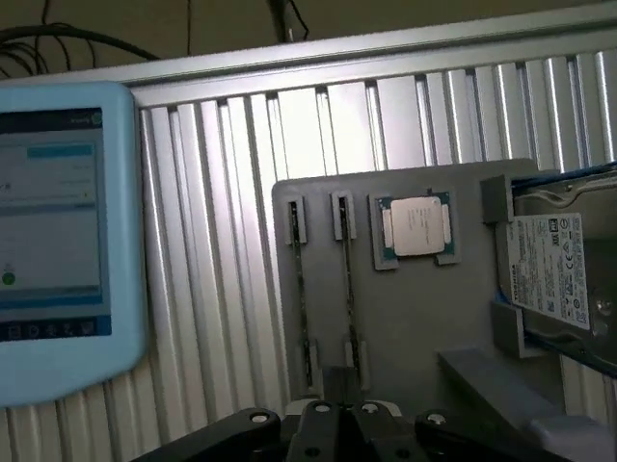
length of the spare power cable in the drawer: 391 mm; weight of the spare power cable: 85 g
What's the camera depth reading for pixel column 561, row 379?
Approximately 11.8 in.
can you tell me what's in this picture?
a grey holder with computer parts in it sits on a ridged metal surface, next to a device with a screen, with part of a black gripper at the bottom.
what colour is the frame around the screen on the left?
it's light blue.
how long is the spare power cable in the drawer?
the spare power cable is 391 mm long.
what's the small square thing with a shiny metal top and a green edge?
it's a computer processor.
The processor chip at column 416, row 226 is how far from the camera?
Approximately 11.0 in.
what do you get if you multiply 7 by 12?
7 times 12 is 84.
